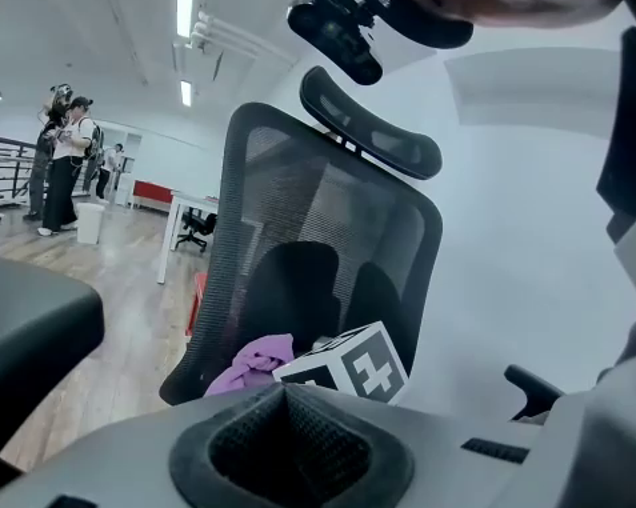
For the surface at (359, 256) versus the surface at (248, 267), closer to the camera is the surface at (248, 267).
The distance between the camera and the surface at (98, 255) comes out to 1198 millimetres.
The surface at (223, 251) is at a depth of 252 millimetres.
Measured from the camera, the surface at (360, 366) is 132 millimetres away.
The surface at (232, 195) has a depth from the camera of 275 millimetres.
